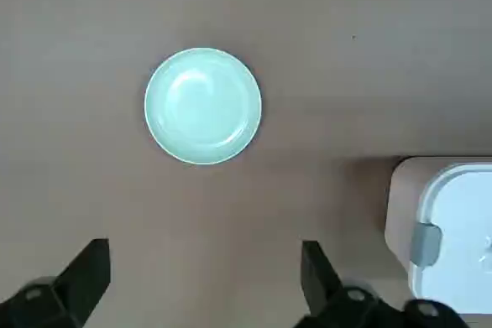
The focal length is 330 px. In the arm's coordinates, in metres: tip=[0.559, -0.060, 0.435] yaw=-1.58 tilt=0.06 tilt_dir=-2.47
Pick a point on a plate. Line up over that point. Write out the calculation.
Plate: pixel (203, 103)
Spot straight below the gripper: (215, 127)
Error right in the picture ~ -0.019 m
Error up in the picture ~ 0.042 m
Picture right, in the arm's axes = (cos(yaw), sin(yaw)) = (cos(-1.58), sin(-1.58)) = (-0.009, -1.000)
Picture up, in the arm's axes = (-sin(yaw), cos(yaw)) = (1.000, -0.009)
Move = error right * picture right + error up * picture up = -0.019 * (-0.009, -1.000) + 0.042 * (1.000, -0.009) = (0.042, 0.019) m
New position = tip + move = (0.559, -0.060) + (0.042, 0.019) = (0.601, -0.041) m
Distance to move = sqrt(0.042**2 + 0.019**2) = 0.046 m
Lined up before the move (within 0.02 m)? 0.046 >= 0.02, so no
